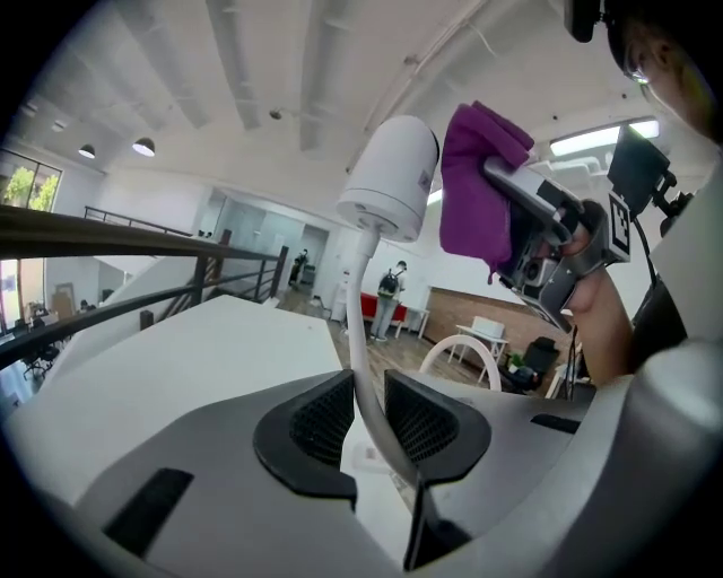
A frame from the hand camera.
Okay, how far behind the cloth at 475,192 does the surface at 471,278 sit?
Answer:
Approximately 3.55 meters.
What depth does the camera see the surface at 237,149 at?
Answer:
Approximately 3.02 meters.
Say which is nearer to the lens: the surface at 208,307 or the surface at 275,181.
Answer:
The surface at 208,307.
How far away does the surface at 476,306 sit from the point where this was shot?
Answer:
Approximately 3.43 meters.
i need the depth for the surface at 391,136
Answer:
Approximately 0.11 meters.
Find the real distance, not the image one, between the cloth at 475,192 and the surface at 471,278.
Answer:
Approximately 4.28 meters.
